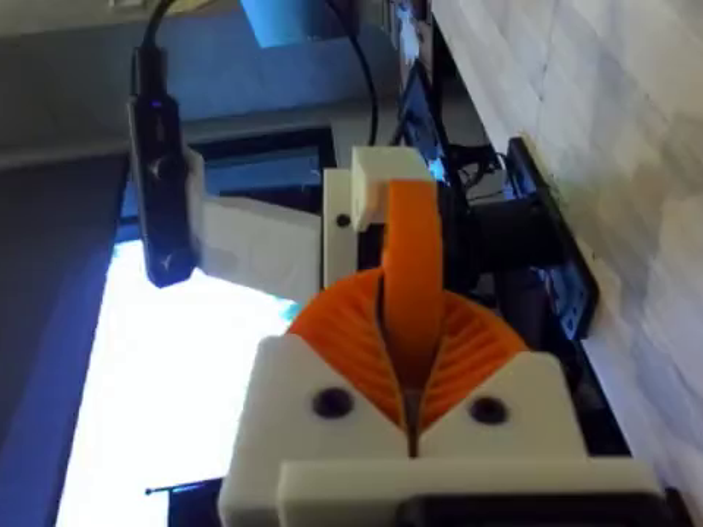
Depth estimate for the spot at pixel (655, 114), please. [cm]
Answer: Depth: 28.8 cm.
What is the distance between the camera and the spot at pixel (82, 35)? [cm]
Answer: 381.4 cm, roughly.
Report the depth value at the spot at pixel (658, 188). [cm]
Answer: It's 29.5 cm away.
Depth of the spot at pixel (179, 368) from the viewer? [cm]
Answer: 353.2 cm from the camera.
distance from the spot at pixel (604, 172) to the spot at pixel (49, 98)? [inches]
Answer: Approximately 187.5 in.
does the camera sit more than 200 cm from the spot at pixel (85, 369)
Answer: yes
